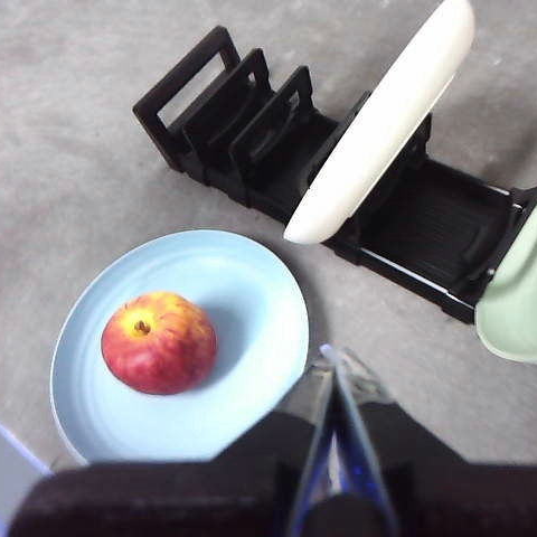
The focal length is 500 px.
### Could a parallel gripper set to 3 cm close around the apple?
No

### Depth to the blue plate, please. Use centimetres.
42.5 cm

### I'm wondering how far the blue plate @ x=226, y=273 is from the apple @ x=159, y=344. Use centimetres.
10.4 cm

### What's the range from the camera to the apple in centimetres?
33.5 cm

